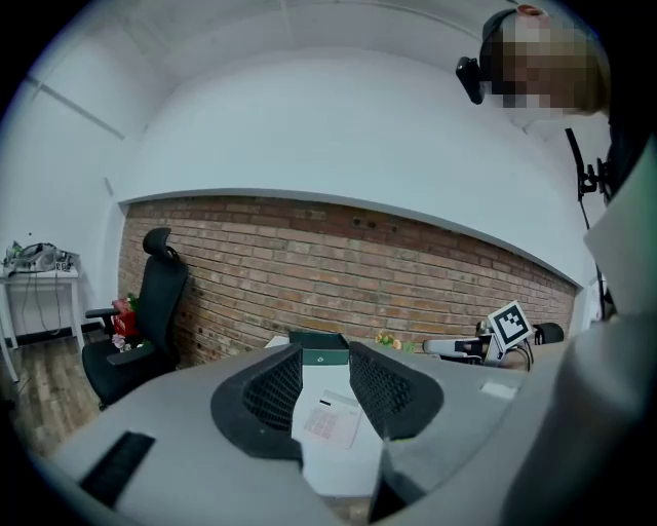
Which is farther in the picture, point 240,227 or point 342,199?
point 240,227

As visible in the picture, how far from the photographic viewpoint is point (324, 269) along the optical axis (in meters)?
0.754

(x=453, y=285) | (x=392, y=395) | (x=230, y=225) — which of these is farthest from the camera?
(x=230, y=225)

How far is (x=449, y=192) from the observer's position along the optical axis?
1.935 feet

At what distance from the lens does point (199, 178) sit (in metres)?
0.667

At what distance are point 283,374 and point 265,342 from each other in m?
0.819

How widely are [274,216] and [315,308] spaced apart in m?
0.527

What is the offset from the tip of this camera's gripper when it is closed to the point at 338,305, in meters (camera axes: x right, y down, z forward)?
(0.038, 0.158, 0.631)

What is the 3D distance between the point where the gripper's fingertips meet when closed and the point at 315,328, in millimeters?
691

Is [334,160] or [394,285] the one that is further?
[394,285]

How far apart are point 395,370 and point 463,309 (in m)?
0.995

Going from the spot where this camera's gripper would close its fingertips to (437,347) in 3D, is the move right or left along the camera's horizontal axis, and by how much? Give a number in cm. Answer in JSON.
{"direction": "right", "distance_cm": 19.2}

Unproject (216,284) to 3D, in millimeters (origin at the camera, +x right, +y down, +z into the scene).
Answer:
(-655, 126, 782)

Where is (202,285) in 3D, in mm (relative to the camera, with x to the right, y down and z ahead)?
(-767, 138, 787)

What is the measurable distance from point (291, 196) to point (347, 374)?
2.656 ft

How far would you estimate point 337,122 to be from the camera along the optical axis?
0.630m

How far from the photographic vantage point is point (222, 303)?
0.773 meters

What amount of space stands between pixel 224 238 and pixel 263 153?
516 mm

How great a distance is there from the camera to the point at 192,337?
0.773 meters

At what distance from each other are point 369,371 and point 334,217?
742 millimetres

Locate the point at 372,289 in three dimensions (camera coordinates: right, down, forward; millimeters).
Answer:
(212, 131, 737)

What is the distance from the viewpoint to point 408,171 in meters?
0.603

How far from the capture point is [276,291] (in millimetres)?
760

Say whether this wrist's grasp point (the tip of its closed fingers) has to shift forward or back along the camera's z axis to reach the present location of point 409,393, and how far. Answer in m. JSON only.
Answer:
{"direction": "back", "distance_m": 0.057}

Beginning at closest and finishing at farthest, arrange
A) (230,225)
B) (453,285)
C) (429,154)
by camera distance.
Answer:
(429,154), (453,285), (230,225)

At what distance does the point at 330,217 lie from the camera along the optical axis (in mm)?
767

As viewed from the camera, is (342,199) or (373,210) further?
(373,210)
